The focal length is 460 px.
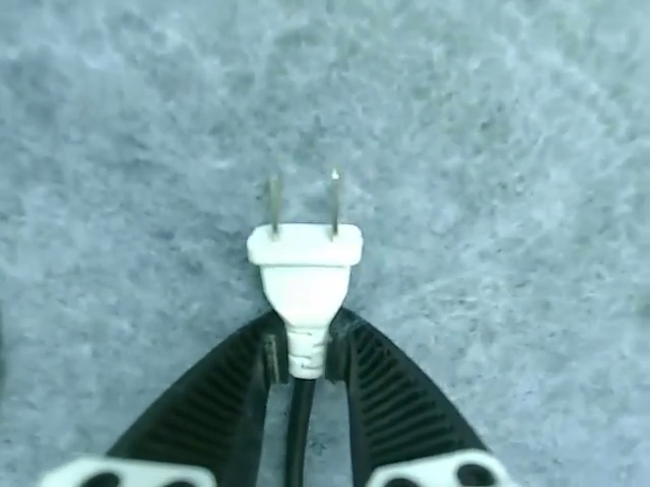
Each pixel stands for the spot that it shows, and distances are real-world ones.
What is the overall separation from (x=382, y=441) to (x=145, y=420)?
45 mm

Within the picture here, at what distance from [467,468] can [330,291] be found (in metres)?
0.05

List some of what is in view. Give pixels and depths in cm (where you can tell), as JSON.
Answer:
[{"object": "white two-prong plug", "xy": [306, 259], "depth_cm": 11.0}, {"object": "grey carpet", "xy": [508, 152]}]

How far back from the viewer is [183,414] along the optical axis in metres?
0.09

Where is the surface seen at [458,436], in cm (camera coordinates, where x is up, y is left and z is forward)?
(-3.6, -2.3, 8.7)

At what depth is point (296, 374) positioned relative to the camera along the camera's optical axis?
0.12 m

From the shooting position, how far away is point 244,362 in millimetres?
103

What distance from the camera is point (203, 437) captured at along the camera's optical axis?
0.281 ft

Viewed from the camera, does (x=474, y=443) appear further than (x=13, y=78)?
No

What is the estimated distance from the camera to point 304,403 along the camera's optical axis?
0.13 m

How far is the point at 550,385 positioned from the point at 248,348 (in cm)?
10.4

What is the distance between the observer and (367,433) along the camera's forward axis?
0.09 metres

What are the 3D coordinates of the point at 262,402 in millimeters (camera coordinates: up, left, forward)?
(-36, 17, 105)

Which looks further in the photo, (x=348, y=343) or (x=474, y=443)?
(x=348, y=343)

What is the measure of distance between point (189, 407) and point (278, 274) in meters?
0.04

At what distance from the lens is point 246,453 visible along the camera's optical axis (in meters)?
0.09

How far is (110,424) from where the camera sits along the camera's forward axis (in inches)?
6.18

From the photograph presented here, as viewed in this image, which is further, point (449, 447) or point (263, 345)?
point (263, 345)
